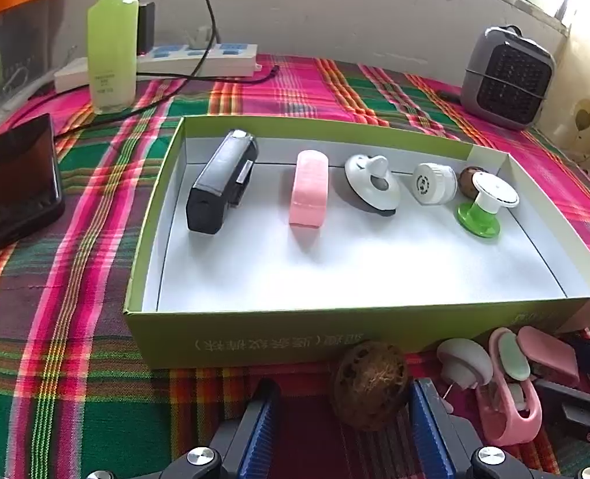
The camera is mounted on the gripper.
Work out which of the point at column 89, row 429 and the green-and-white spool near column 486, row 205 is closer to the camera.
point at column 89, row 429
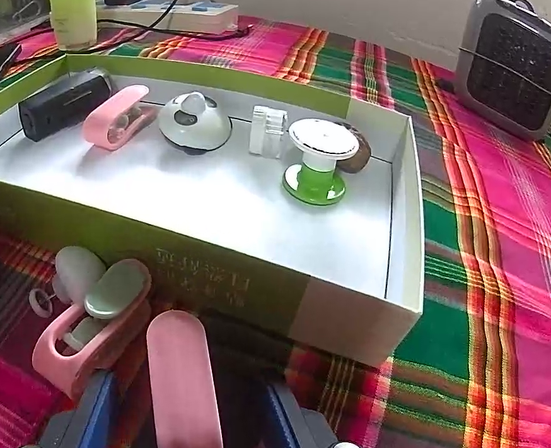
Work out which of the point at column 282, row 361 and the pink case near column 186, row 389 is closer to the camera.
pink case near column 186, row 389
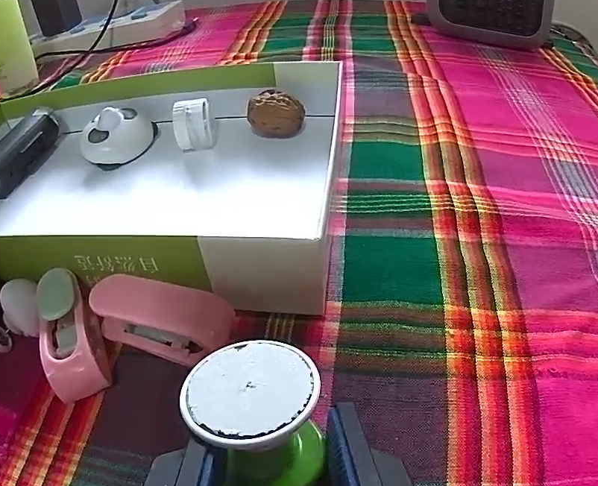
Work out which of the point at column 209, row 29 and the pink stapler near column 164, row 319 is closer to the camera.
pink stapler near column 164, row 319
